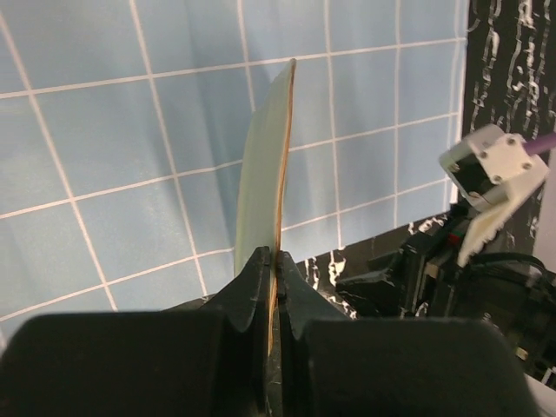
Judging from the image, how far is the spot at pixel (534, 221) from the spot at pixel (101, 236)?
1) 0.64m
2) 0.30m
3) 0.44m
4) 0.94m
1
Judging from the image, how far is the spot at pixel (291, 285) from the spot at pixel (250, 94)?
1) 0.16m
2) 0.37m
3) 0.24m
3
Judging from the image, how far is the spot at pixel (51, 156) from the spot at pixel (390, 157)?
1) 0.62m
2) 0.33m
2
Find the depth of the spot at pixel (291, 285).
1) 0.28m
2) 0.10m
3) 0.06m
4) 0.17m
2
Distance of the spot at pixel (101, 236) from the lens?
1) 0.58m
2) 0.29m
2
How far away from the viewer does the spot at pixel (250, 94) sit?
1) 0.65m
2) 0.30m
2
